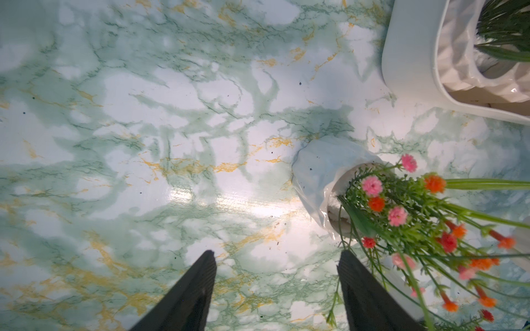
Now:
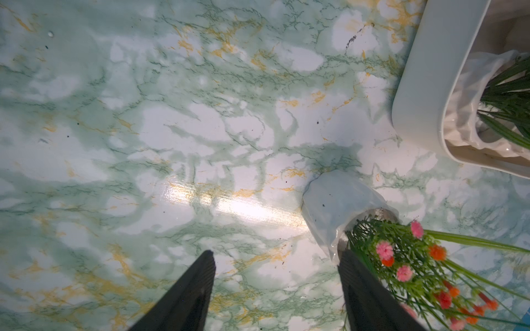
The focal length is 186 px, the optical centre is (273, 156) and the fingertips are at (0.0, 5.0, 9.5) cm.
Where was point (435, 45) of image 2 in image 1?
out of view
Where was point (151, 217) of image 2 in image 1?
[127, 199]
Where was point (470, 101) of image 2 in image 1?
[465, 27]
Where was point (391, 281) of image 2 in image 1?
[386, 236]
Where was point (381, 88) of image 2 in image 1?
[368, 40]
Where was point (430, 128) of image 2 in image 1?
[423, 69]
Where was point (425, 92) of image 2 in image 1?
[414, 29]
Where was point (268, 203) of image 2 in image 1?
[254, 178]
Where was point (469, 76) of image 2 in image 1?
[461, 2]
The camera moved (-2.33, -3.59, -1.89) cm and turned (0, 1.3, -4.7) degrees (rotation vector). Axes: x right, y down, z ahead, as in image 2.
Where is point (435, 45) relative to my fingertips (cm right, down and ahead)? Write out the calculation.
Match in image 1: out of view, so can't triangulate
Estimated depth ≈ 18.9 cm
Right of the camera ≈ 16.5 cm
Down from the camera ≈ -10.6 cm
From the fingertips = (right, down, depth) - fingertips = (16.5, -10.6, 18.9) - (0.0, 5.0, 9.5) = (16.5, -15.6, 9.4) cm
Would closing now pinch that exact spot? no
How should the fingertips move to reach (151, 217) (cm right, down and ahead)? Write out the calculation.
Match in image 1: (127, 199)
Lens distortion: small
Without the rotation = (127, 199) rotated by (0, -1.3, 4.7) degrees = (117, 187)
Shift in x = 117 - 151 = -34 px
Pixels from centre = 117 - 273 = -156 px
Depth = (focal length × move right - pixels from centre × move ahead) / shift = (186 × (-2.33) - (-156) × (-1.89)) / (-34) = (-433.38 - 294.84) / (-34) = -728.22 / (-34) = 21.4 cm
Right of the camera ≈ -14.2 cm
Down from the camera ≈ 6.7 cm
From the fingertips = (right, down, depth) - fingertips = (-14.2, 6.7, 21.4) - (0.0, 5.0, 9.5) = (-14.2, 1.7, 11.9) cm
Would closing now pinch that exact spot? no
